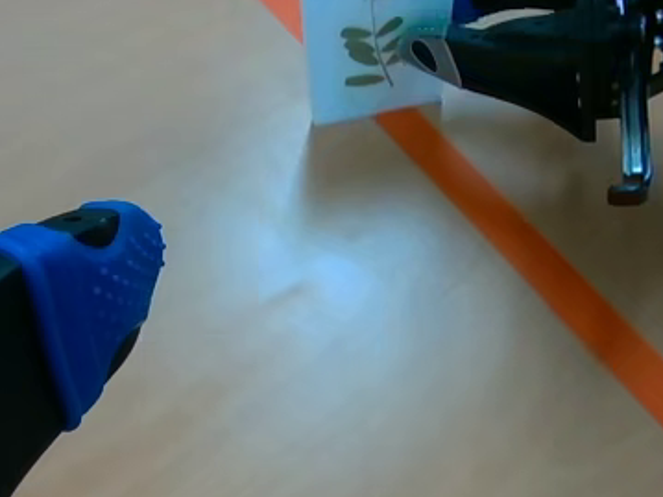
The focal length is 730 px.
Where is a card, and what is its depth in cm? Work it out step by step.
Pixel: (377, 23)
Edge pixels: (304, 26), (449, 14)
Size in pixels = √((449 − 304)² + (26 − 14)²) = 145 px
Real size ≈ 5.7 cm
Distance = focal length × real size / size in pixels = 730 × 5.7 / 145 = 28.7 cm
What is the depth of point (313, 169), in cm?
30.3
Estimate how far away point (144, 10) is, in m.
0.343
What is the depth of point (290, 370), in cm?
25.9
